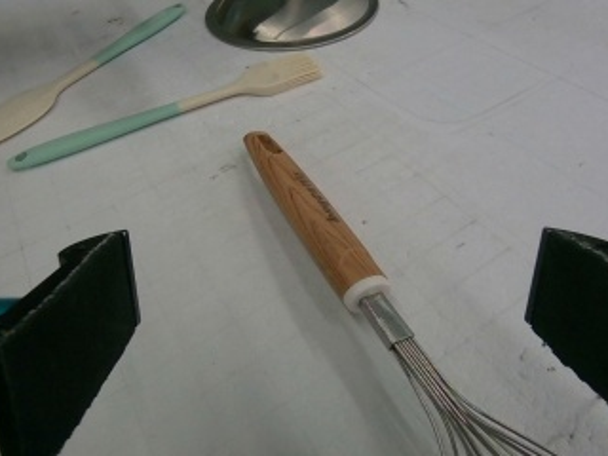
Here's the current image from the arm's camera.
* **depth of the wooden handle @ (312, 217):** 17 centimeters
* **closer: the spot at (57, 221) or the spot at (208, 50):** The spot at (57, 221)
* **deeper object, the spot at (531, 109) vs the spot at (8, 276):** The spot at (531, 109)
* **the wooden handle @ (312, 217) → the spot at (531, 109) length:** 16 centimeters
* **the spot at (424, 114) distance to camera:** 25 centimeters
